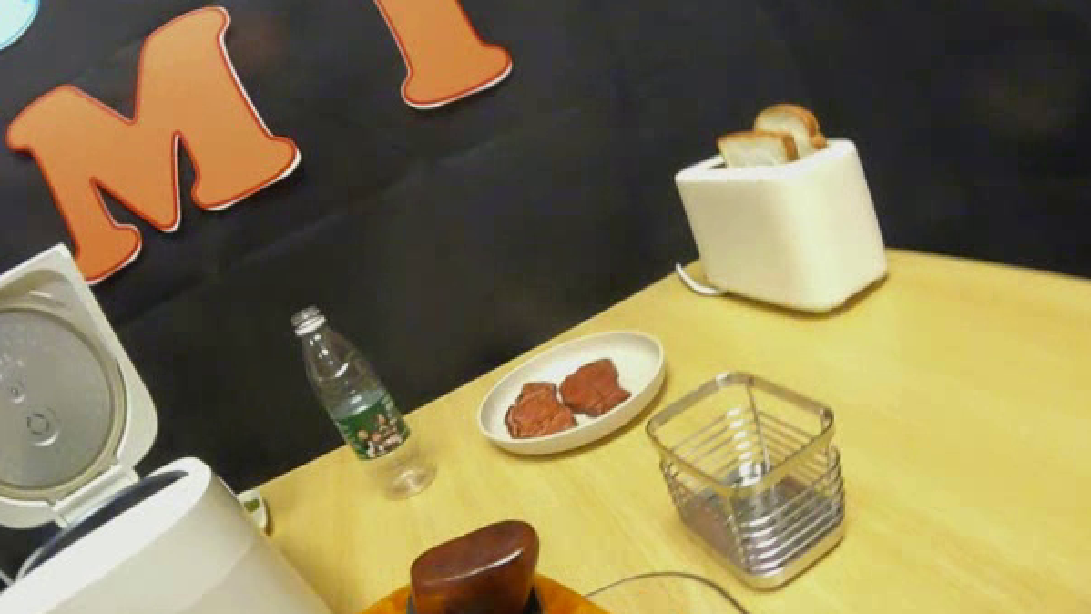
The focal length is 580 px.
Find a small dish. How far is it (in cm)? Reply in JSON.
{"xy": [631, 350], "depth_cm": 58.5}
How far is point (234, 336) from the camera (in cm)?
72.2
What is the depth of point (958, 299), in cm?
36.2
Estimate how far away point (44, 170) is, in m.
0.608
